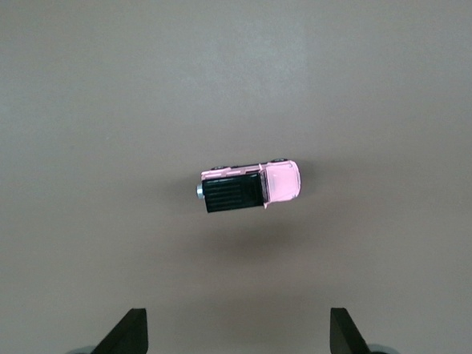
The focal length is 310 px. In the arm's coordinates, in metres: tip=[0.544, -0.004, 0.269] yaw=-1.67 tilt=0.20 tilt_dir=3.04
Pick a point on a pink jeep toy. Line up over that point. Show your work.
Pink jeep toy: at (236, 187)
Going straight down, the gripper lands at: (250, 194)
Offset right in the image ≈ -0.016 m
Offset up in the image ≈ 0.009 m
Image right, in the arm's axes = (cos(yaw), sin(yaw)) = (cos(-1.67), sin(-1.67)) = (-0.099, -0.995)
Image up, in the arm's axes = (-sin(yaw), cos(yaw)) = (0.995, -0.099)
Move = offset right × image right + offset up × image up = -0.016 × (-0.099, -0.995) + 0.009 × (0.995, -0.099) = (0.011, 0.015) m
Target = tip + move = (0.544, -0.004) + (0.011, 0.015) = (0.555, 0.011) m
Length of the move = √(0.011² + 0.015²) = 0.019 m
Lined up to begin with (within 0.02 m)? 0.019 < 0.02, so yes
